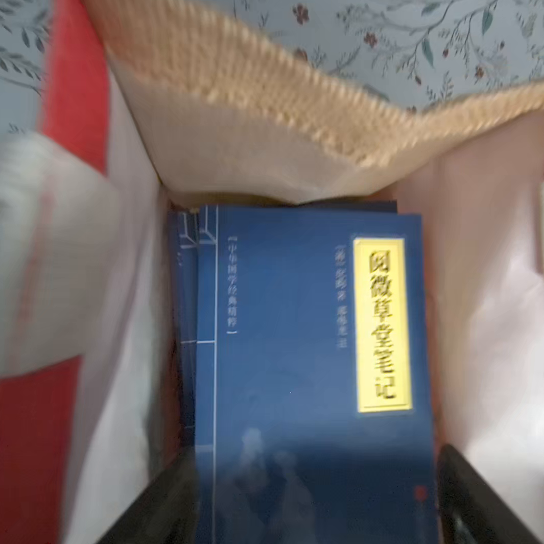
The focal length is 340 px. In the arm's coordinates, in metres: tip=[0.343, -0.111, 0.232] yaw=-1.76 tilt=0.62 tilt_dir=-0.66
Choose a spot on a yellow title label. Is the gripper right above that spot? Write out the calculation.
Yellow title label: pixel (383, 326)
Going straight down, the gripper lands at: (266, 390)
Offset right in the picture ≈ 0.060 m
Offset up in the picture ≈ 0.028 m
Picture right, in the arm's axes = (cos(yaw), sin(yaw)) = (cos(-1.76), sin(-1.76)) = (-0.188, -0.982)
Picture up, in the arm's axes = (-sin(yaw), cos(yaw)) = (0.982, -0.188)
Move = offset right · picture right + offset up · picture up = 0.060 · (-0.188, -0.982) + 0.028 · (0.982, -0.188) = (0.016, -0.064) m
Target = tip + move = (0.343, -0.111) + (0.016, -0.064) = (0.359, -0.175) m
Length of the move = √(0.016² + (-0.064)²) = 0.066 m
Lined up (within 0.02 m)? 0.066 ≥ 0.02, so no
